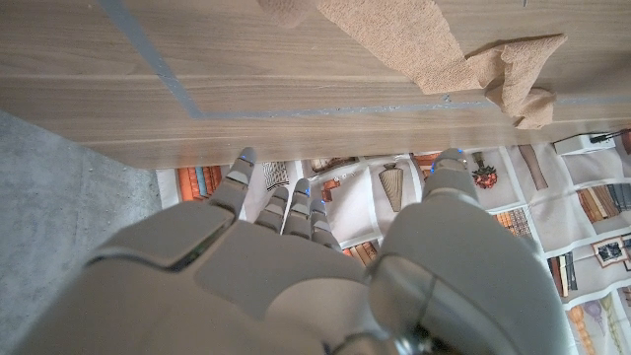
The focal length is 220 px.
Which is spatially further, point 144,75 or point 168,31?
point 144,75

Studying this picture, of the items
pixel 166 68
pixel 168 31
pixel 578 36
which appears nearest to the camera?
pixel 168 31

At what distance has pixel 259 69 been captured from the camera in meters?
0.261

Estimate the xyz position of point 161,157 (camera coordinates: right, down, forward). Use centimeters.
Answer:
(-34.5, -5.6, 47.8)

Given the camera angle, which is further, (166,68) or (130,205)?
(130,205)

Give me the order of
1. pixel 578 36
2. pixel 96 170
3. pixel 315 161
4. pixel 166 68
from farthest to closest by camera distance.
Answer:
pixel 315 161 → pixel 96 170 → pixel 578 36 → pixel 166 68

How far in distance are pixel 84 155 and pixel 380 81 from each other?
0.518 m

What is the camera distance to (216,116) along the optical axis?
34.9cm

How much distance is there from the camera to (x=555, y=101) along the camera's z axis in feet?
1.338

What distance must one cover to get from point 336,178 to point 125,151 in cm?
47.4

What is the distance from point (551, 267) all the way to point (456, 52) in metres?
0.770

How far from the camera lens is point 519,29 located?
249 mm

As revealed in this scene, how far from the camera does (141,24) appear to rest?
191 mm

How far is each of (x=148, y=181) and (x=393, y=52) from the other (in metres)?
0.630

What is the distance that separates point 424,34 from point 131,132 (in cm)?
44.8

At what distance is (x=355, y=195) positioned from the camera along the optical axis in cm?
62.9

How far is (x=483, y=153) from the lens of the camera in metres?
0.716

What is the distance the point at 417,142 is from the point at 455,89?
287mm

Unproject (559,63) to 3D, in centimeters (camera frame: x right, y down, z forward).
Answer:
(35.4, -16.6, 32.3)

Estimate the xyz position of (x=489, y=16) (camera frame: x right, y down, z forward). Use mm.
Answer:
(176, -161, 227)

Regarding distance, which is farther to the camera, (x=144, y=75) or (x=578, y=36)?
(x=578, y=36)

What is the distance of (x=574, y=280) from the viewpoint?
0.668 metres

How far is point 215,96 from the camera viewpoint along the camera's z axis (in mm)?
298
